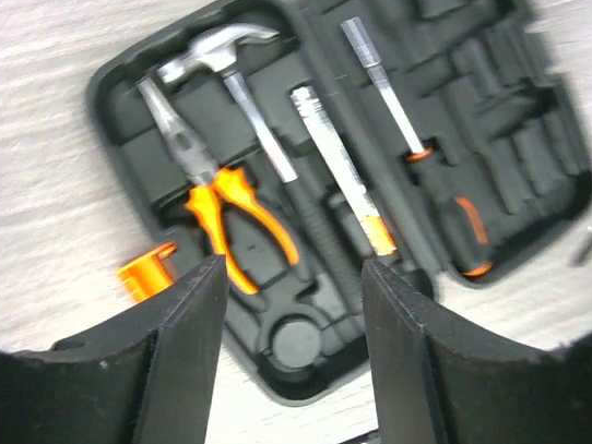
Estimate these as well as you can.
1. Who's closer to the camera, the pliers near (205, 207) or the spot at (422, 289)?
The pliers near (205, 207) sits closer.
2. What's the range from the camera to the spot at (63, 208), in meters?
About 0.28 m from the camera.
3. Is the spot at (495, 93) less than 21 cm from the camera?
No.
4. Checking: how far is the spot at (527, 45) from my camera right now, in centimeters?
29 cm.
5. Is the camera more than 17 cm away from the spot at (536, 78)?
Yes.
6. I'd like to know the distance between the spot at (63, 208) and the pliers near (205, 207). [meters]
It comes to 0.09 m.
